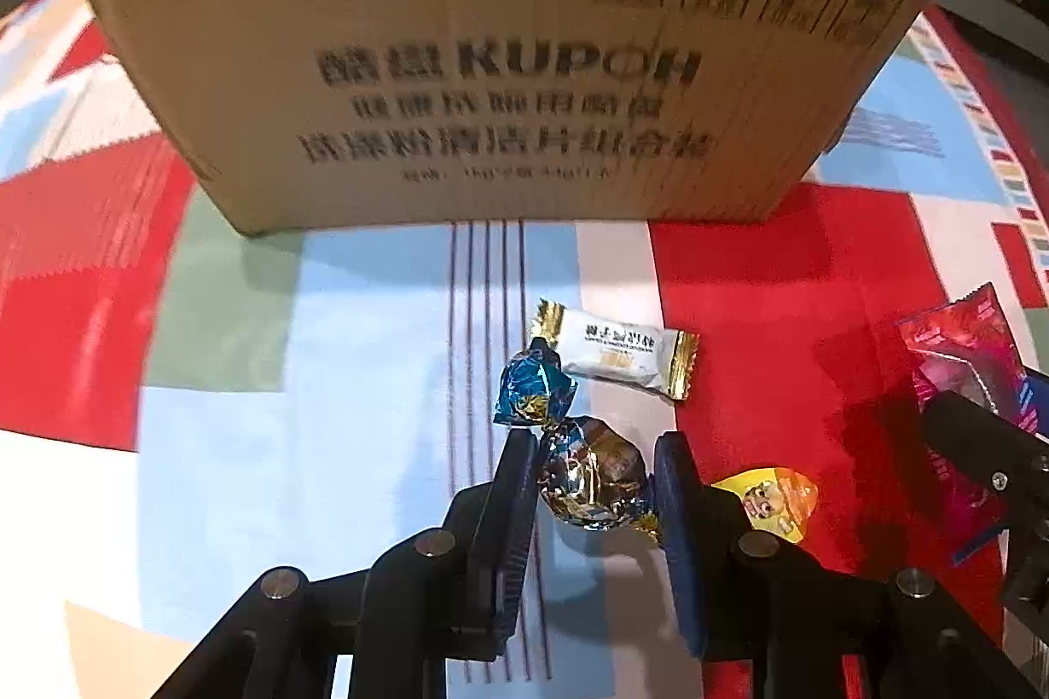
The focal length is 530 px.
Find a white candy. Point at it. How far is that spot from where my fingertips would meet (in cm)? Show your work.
Where the fingertips would meet: at (594, 450), depth ~ 13.1 cm
White candy: at (616, 353), depth ~ 17.9 cm
Ahead = object depth - fingertip depth = 17.9 - 13.1 = 4.8 cm
Right of the fingertips ~ 0.7 cm
Down from the fingertips ~ -2.1 cm
Total distance = sqrt(ahead**2 + right**2 + down**2) = sqrt(4.8**2 + 0.7**2 + (-2.1)**2) = 5.3 cm
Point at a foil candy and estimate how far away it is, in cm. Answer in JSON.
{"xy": [594, 481], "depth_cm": 11.3}
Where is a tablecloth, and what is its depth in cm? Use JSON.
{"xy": [279, 332], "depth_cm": 17.3}
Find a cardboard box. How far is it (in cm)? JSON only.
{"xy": [509, 16], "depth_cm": 11.0}
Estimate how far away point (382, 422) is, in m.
0.17
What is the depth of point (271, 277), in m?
0.18
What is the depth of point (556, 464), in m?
0.12
